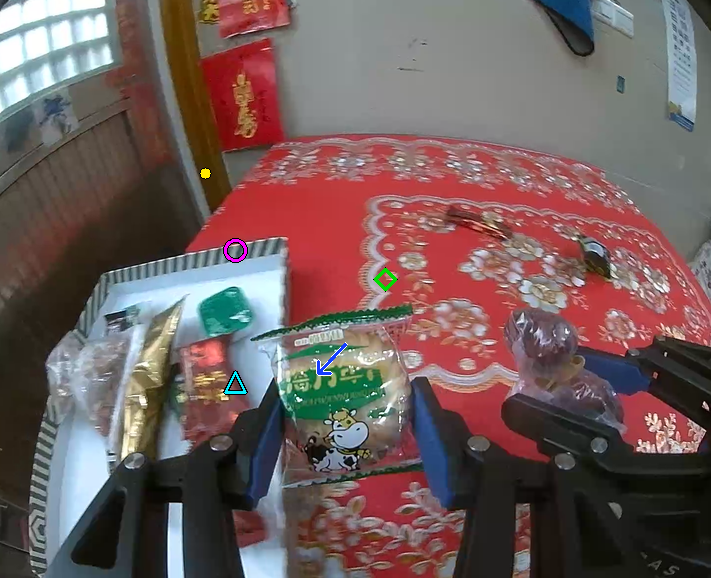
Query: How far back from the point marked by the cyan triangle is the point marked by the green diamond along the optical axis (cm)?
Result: 9.9
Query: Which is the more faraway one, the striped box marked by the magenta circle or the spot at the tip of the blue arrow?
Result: striped box marked by the magenta circle
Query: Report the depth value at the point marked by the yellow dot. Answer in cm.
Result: 62.1
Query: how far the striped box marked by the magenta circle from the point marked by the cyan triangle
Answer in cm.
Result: 13.3
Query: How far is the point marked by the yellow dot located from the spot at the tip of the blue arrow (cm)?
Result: 69.3
